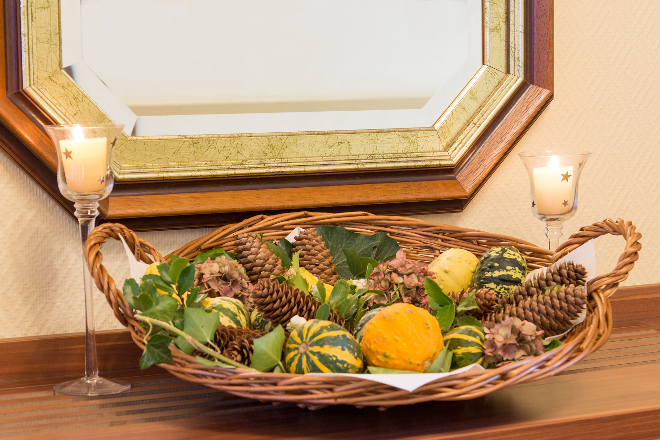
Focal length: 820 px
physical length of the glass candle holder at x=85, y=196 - 30.2 cm
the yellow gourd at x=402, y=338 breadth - 7.7 cm
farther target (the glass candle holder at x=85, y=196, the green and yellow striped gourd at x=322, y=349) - The glass candle holder
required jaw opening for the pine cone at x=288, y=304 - 4.1 cm
